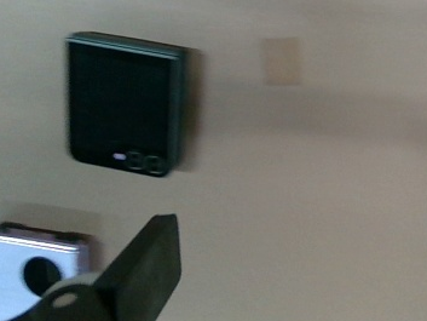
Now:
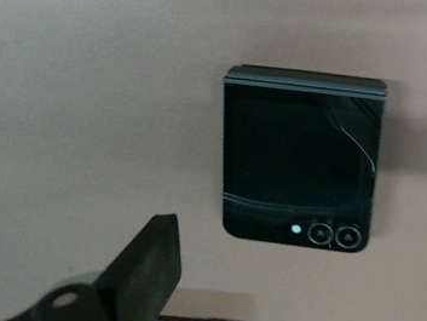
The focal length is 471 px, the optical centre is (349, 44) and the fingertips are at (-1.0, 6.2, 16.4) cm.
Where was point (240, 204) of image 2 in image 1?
[80, 135]
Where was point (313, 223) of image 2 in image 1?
[129, 152]
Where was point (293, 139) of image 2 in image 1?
[115, 86]
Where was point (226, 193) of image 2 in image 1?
[71, 126]
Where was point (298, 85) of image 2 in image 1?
[117, 45]
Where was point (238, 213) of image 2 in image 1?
[79, 142]
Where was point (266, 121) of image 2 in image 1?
[97, 72]
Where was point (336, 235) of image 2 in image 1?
[146, 162]
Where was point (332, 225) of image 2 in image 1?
[142, 154]
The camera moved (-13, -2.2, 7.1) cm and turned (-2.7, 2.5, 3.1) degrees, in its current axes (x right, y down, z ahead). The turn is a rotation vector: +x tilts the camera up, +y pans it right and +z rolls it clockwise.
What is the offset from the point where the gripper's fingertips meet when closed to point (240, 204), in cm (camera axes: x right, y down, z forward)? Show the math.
Same point in image 1: (80, 135)
Lens distortion: small
Corrected for the turn = (80, 135) rotated by (2.7, -2.5, -3.1) degrees = (59, 129)
Disparity in x = 59 − 240 = -181 px
Pixels from centre = 59 − 349 = -290 px
Depth = (focal length × move right − pixels from centre × move ahead) / disparity = (471 × (-13) − (-290) × 7.1) / (-181) = (-6123 − (-2059)) / (-181) = -4064 / (-181) = 22.5 cm
Right of the camera = (x − centre x) × depth / focal length = (240 − 349) × 22.5 / 471 = -5.2 cm
Down from the camera = (y − centre y) × depth / focal length = (204 − 44) × 22.5 / 471 = 7.6 cm
From the fingertips = (right, down, depth) − fingertips = (-5.2, 7.6, 22.5) − (-1.0, 6.2, 16.4) = (-4.2, 1.4, 6.1) cm
Between the fingers? no
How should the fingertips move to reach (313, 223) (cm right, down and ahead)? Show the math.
Same point in image 1: (129, 152)
Lens distortion: small
Corrected for the turn = (129, 152) rotated by (2.7, -2.5, -3.1) degrees = (112, 143)
Disparity in x = 112 − 313 = -201 px
Pixels from centre = 112 − 349 = -237 px
Depth = (focal length × move right − pixels from centre × move ahead) / disparity = (471 × (-13) − (-237) × 7.1) / (-201) = (-6123 − (-1682.7)) / (-201) = -4440.3 / (-201) = 22.1 cm
Right of the camera = (x − centre x) × depth / focal length = (313 − 349) × 22.1 / 471 = -1.7 cm
Down from the camera = (y − centre y) × depth / focal length = (223 − 44) × 22.1 / 471 = 8.4 cm
From the fingertips = (right, down, depth) − fingertips = (-1.7, 8.4, 22.1) − (-1.0, 6.2, 16.4) = (-0.7, 2.2, 5.7) cm
Between the fingers? no
